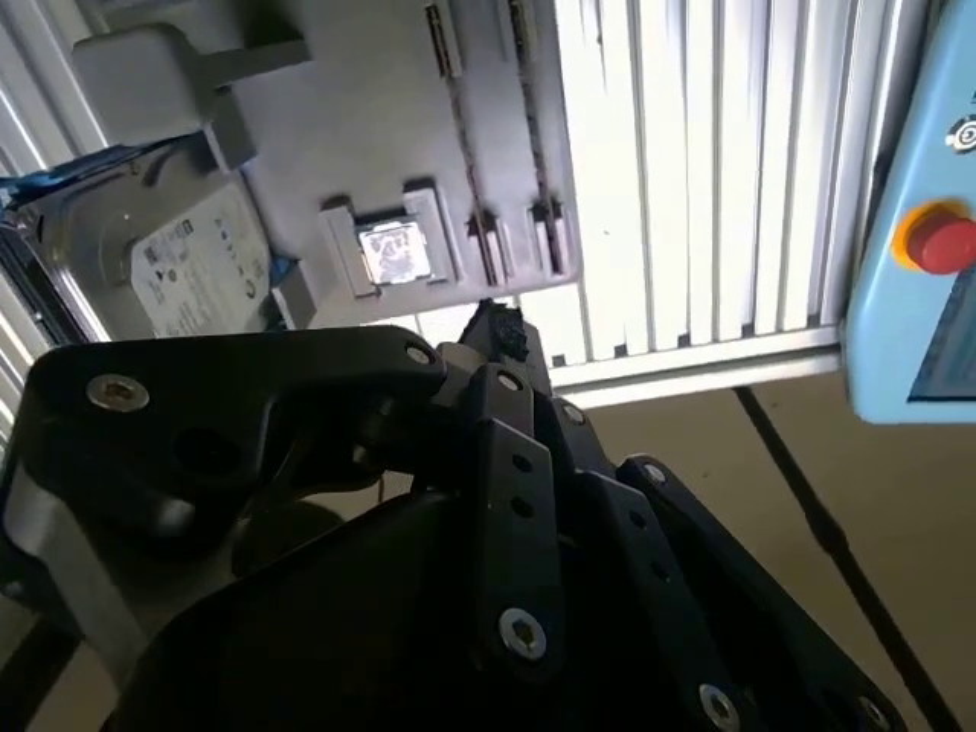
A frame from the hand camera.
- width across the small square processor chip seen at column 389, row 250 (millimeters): 35
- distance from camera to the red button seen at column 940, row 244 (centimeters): 29.3
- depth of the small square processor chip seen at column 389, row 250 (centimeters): 33.1
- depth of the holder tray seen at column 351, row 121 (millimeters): 307
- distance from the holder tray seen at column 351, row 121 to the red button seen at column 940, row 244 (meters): 0.299
